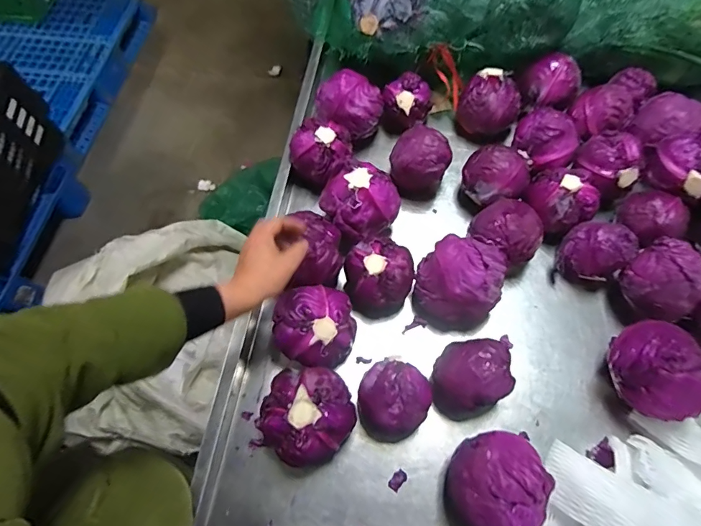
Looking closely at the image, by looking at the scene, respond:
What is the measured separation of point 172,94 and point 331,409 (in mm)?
1782

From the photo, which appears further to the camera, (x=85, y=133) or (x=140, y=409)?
(x=85, y=133)

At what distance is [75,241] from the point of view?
5.292ft

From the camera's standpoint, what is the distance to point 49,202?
1.544m

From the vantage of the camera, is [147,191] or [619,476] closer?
[619,476]

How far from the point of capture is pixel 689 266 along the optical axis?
1.933 ft

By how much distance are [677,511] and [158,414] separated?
3.529 feet

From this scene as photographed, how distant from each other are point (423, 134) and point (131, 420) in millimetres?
1062

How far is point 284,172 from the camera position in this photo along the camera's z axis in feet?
2.577

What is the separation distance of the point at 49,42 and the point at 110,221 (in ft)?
2.856

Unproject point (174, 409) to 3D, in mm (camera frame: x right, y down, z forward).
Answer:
(-439, 369, 1070)

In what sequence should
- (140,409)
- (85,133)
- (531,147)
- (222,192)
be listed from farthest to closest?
(85,133)
(222,192)
(140,409)
(531,147)

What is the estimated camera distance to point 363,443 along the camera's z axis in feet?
1.990

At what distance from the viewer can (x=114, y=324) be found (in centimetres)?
37.1

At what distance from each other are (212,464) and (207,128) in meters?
1.484

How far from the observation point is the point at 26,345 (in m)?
0.328

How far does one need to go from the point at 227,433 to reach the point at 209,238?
2.615ft

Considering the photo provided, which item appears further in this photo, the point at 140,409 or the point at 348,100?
the point at 140,409

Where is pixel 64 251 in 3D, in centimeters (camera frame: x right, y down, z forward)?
(-103.2, -4.1, 158.2)

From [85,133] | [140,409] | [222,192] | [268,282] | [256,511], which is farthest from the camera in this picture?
[85,133]

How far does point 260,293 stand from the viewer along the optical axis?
1.653ft

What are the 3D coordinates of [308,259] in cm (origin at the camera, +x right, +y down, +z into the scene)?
(-6.1, -0.4, 62.8)

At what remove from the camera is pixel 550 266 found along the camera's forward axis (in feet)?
2.397
